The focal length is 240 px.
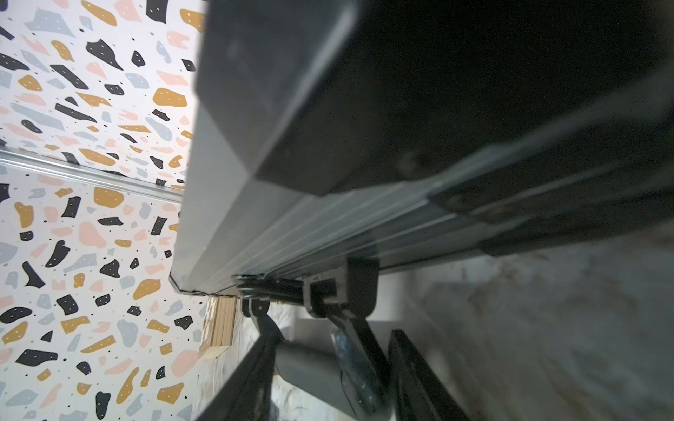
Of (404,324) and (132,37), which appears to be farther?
(132,37)

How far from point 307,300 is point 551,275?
88 mm

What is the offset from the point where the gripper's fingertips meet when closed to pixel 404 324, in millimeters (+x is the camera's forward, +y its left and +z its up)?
(18, -34, -1)

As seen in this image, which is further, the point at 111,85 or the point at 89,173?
the point at 89,173

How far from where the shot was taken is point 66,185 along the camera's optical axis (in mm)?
607

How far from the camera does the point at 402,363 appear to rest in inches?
3.05

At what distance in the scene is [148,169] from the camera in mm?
626

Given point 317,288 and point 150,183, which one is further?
point 150,183

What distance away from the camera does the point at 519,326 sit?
77mm

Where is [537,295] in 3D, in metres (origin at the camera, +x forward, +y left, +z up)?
(0.075, -0.065, -0.026)

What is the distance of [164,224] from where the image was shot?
69.5 centimetres

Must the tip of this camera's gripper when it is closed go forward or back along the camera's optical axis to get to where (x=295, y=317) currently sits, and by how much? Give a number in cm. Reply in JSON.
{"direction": "forward", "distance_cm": 11.1}

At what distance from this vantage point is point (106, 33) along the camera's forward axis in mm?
334

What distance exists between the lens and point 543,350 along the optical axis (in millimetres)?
71

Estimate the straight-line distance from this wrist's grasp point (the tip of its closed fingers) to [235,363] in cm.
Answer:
31.5

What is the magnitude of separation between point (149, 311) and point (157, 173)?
0.34 m

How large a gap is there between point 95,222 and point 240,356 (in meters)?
0.60

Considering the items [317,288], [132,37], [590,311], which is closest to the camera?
[590,311]

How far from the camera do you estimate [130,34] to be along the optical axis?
33.5 cm

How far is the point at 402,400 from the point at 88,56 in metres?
0.57

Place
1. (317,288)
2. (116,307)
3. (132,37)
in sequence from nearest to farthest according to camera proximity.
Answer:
(317,288)
(132,37)
(116,307)

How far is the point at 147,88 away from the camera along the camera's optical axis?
41.2 cm

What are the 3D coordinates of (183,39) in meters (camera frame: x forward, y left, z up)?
(0.339, 0.214, 0.228)

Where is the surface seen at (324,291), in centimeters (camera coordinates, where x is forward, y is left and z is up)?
(10.3, 0.3, -3.3)

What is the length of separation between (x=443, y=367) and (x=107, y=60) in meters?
0.56

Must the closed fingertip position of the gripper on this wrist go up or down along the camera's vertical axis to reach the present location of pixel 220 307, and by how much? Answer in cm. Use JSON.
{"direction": "down", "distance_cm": 9.8}
